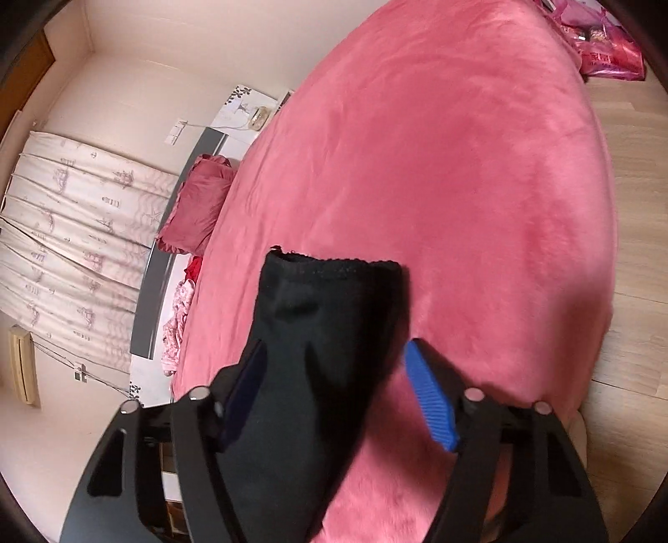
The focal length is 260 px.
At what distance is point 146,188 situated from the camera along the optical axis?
1490 millimetres

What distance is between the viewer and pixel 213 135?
164.8cm

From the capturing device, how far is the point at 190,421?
2.45 inches

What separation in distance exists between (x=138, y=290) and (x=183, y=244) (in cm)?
54.1

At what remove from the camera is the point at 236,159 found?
69.73 inches

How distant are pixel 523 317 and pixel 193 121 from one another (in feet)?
7.900

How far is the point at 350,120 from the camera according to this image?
32.2 cm

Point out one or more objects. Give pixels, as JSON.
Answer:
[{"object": "leg hem", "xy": [334, 267]}]

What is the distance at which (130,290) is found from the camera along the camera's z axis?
151.7cm

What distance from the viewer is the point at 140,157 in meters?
1.422

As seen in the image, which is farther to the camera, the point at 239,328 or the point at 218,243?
the point at 218,243

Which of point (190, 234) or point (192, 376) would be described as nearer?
point (192, 376)

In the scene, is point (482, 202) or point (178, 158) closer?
point (482, 202)

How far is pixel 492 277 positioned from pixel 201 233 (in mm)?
1818

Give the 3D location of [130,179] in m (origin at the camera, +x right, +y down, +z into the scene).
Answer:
(-1.557, -0.793, 1.396)

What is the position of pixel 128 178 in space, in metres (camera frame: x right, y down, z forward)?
(-1.572, -0.798, 1.389)

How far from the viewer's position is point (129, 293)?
1514mm

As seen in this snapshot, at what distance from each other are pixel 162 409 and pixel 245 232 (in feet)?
2.000
